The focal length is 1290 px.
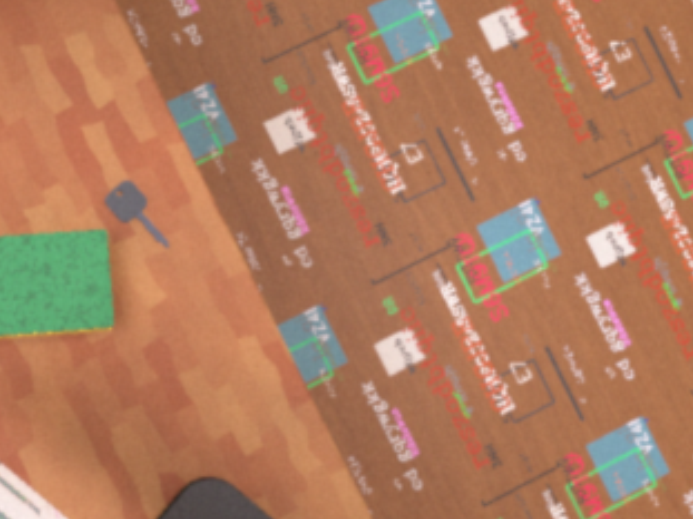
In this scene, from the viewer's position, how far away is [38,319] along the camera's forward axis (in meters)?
0.822

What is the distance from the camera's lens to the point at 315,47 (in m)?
1.665

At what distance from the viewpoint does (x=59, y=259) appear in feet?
2.720

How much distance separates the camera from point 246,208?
5.328 feet
